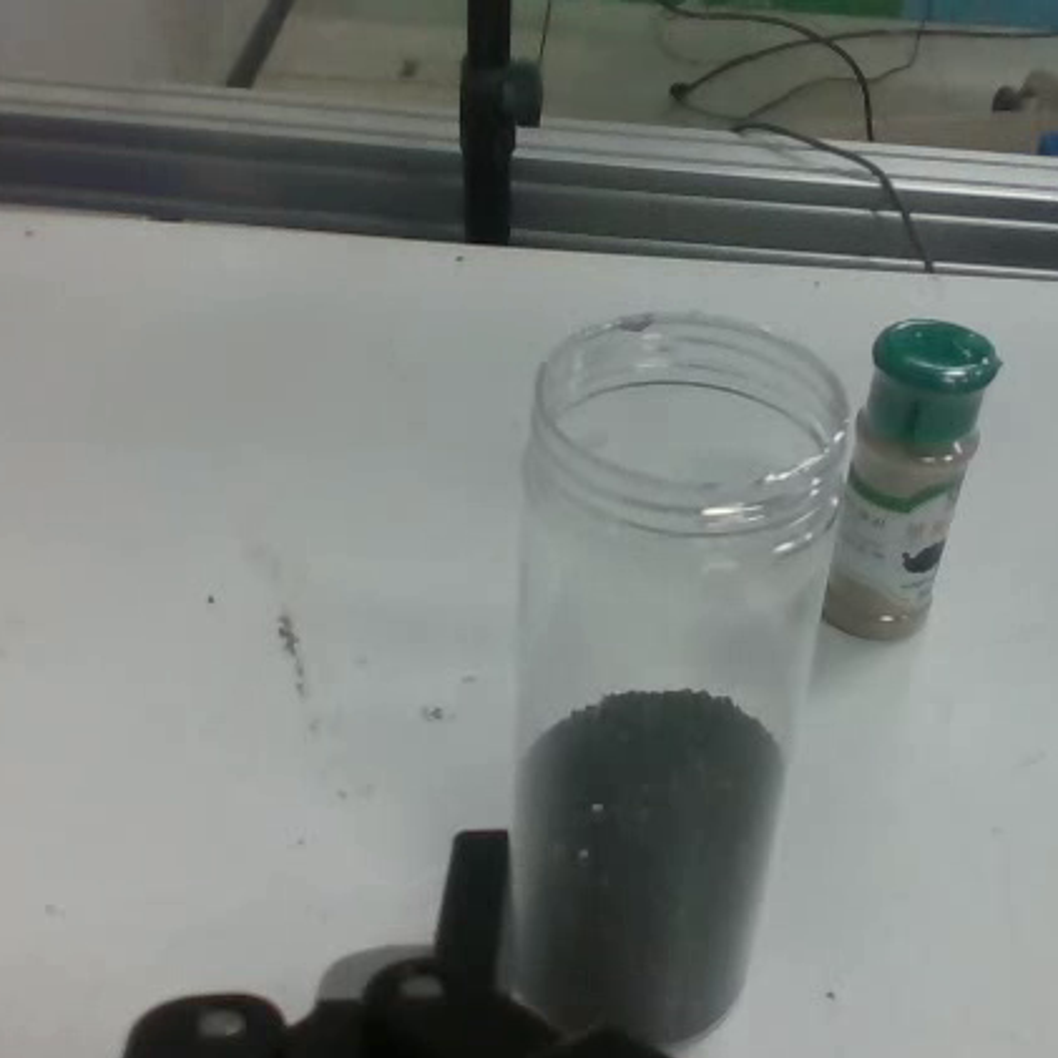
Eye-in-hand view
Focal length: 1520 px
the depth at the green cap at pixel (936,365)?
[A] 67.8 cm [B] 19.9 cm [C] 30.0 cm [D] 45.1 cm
[D]
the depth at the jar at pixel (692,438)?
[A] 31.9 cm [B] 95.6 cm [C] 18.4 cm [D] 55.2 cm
[A]
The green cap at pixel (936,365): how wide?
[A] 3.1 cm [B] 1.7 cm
[A]
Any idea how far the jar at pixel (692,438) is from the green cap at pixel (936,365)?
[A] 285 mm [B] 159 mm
[B]
